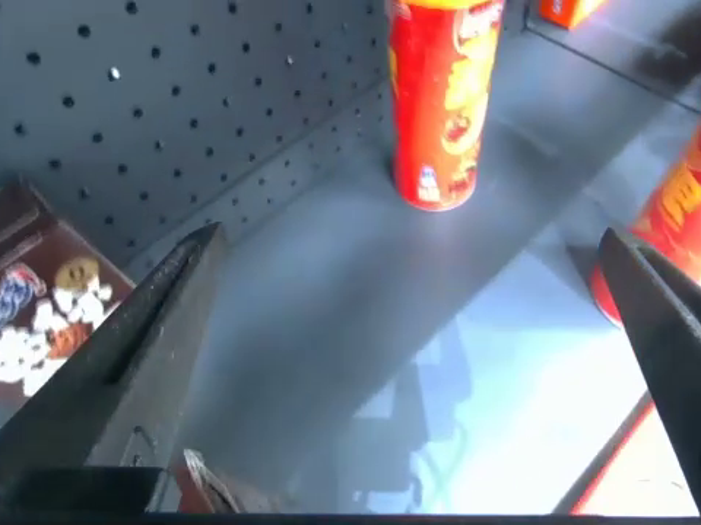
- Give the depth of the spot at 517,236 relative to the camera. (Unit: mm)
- 368 millimeters, roughly.
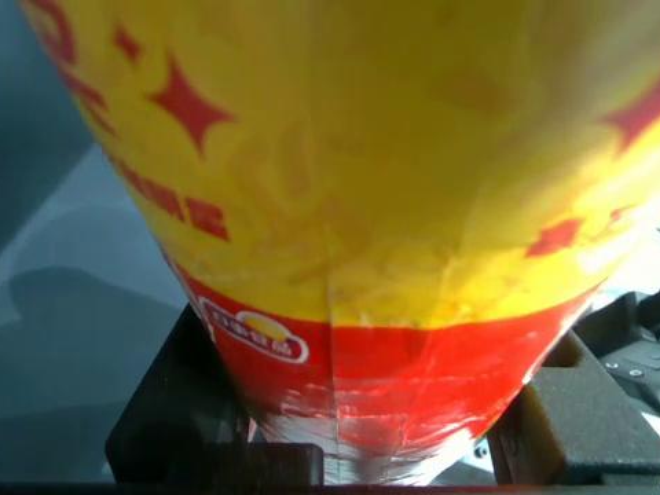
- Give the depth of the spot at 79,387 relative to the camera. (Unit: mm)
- 204 millimeters, roughly.
